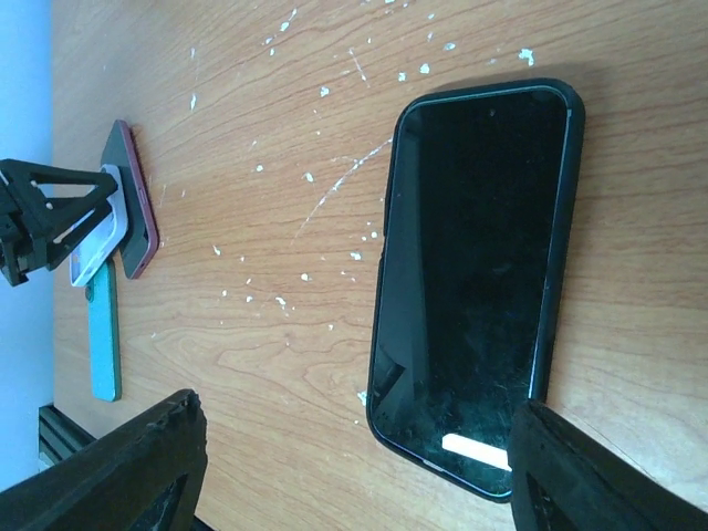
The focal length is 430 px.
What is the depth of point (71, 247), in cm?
38.4
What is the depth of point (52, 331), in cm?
67.9
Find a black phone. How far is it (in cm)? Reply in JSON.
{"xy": [485, 157], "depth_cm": 15.7}
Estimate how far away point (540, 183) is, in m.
0.144
